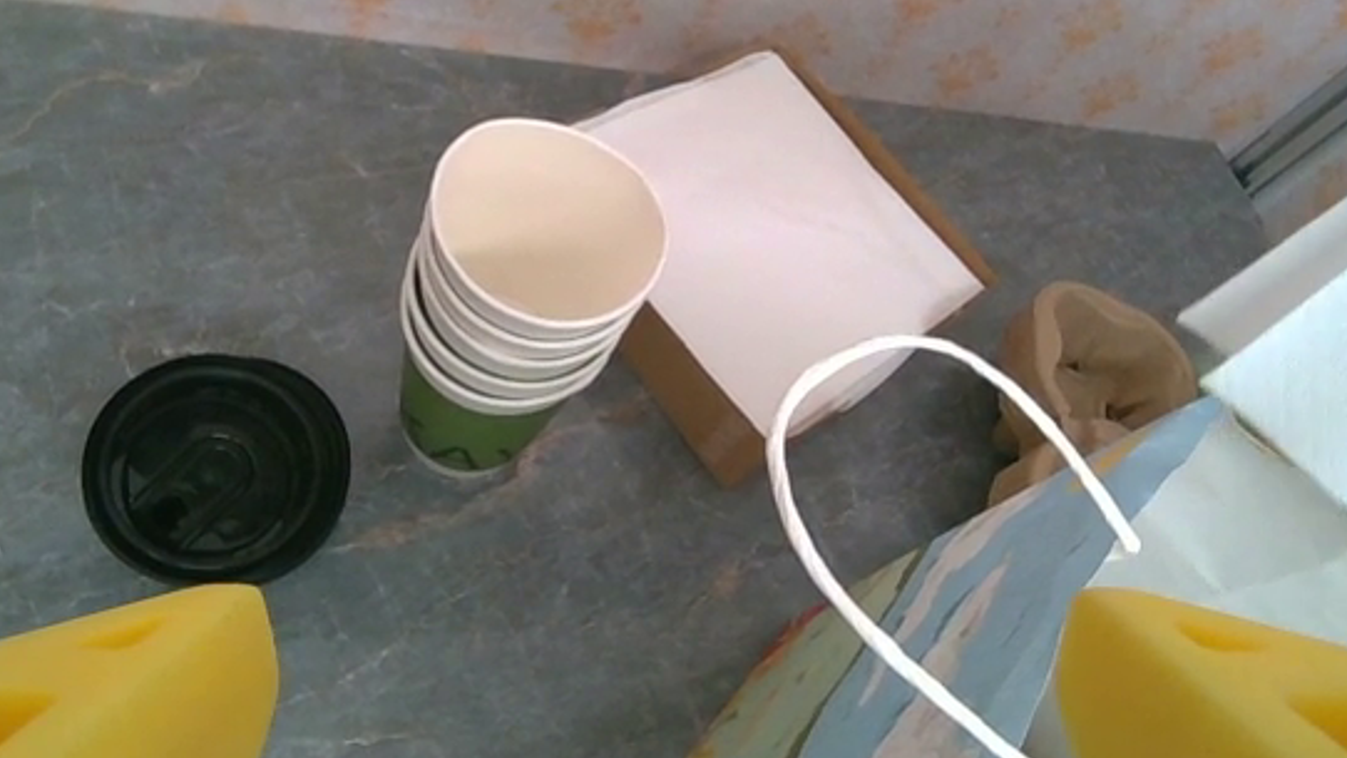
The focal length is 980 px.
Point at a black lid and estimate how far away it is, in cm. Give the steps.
Pixel: (219, 453)
Endpoints: (83, 469), (349, 469)
Size in the image = 349 - 83 = 266 px
Actual size: about 9.5 cm
Depth = focal length * actual size / size in the image = 980 * 9.5 / 266 = 35.0 cm
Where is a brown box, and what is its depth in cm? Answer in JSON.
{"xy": [704, 416], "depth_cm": 49.3}
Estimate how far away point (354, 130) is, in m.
0.56
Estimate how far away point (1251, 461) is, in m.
0.27
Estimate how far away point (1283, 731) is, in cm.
6.4
